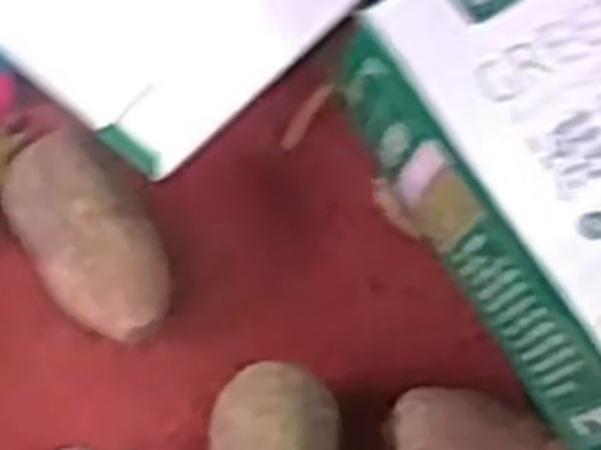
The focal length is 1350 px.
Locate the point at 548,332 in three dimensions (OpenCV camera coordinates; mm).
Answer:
(125, 56, 719)

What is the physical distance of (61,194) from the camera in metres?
0.82

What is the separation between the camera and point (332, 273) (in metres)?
0.91

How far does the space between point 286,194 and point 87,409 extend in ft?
0.66

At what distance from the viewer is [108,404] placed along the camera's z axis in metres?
0.83

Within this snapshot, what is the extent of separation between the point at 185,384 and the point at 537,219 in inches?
10.95

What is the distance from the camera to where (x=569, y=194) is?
0.68 m

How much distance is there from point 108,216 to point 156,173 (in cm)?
6.0

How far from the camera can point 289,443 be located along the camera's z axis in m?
0.77

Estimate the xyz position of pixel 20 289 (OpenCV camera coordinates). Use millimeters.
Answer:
(-175, 40, 832)

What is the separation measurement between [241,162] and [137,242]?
0.12 m

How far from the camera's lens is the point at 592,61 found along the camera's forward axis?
0.70 meters

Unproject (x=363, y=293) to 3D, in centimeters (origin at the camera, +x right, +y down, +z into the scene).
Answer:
(4.0, 4.5, 90.5)

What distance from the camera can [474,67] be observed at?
27.28 inches

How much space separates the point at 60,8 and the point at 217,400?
26.3 cm

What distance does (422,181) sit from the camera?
747mm

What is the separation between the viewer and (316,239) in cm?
91.0
